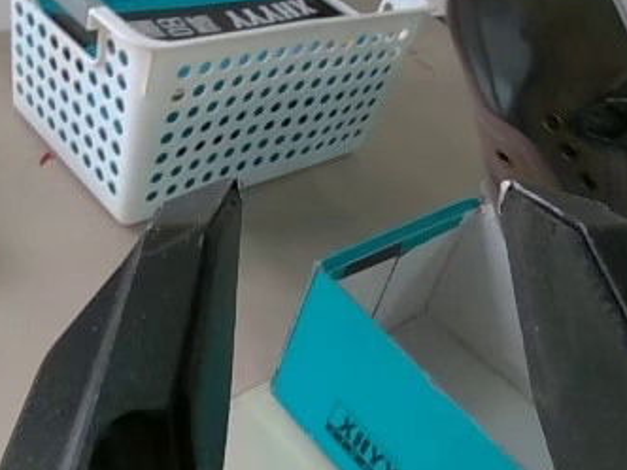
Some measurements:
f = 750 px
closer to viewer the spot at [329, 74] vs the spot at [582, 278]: The spot at [582, 278].
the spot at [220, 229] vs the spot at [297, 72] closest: The spot at [220, 229].
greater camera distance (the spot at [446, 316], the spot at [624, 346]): The spot at [446, 316].
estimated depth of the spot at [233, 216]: 0.09 metres.
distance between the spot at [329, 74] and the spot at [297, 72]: 0.03 metres.
